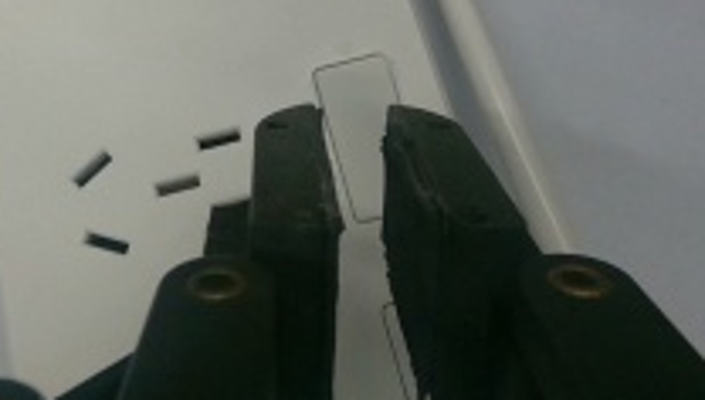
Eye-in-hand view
Query: Based on this photo, what's the distance between the surface at (377, 198) and the surface at (167, 222)?
Result: About 4.0 cm apart.
Query: Verify: the surface at (693, 5) has smaller depth from the camera than the surface at (167, 222).
Result: No.
Query: Work out how far the surface at (28, 69) is from the camera's viewpoint.
Result: I'd estimate 13.1 cm.
Query: Of the surface at (703, 215) and the surface at (377, 198), which one is farther from the camera?
Result: The surface at (703, 215) is the more distant one.
Query: Is it the surface at (160, 113) or the surface at (567, 272) that's farther from the camera?
Result: It's the surface at (160, 113).
